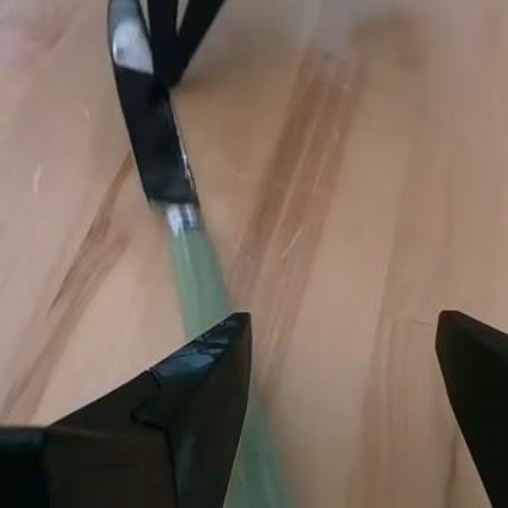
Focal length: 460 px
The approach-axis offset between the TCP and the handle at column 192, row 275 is 2.9 centimeters.
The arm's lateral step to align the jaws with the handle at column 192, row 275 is 4.2 centimeters to the left.
